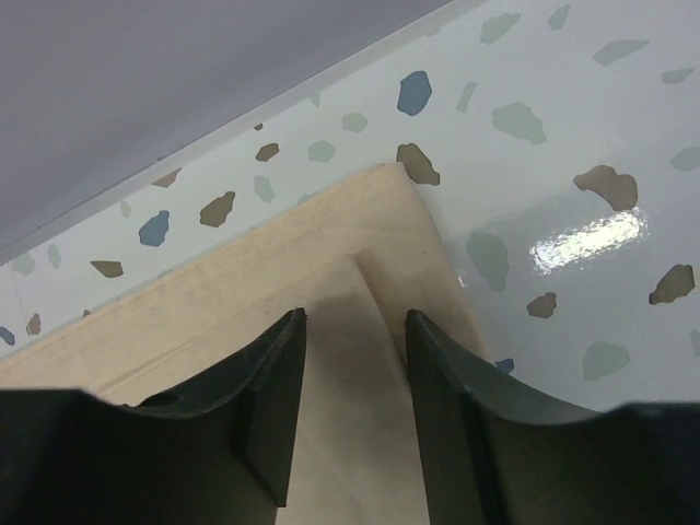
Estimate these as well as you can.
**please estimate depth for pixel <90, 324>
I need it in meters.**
The depth is 0.194 meters.

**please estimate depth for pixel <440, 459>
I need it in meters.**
The depth is 0.085 meters.

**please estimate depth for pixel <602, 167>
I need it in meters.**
The depth is 0.140 meters.

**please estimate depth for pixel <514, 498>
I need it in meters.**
The depth is 0.054 meters.

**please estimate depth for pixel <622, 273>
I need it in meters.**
The depth is 0.139 meters.

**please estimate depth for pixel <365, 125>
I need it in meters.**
The depth is 0.162 meters.

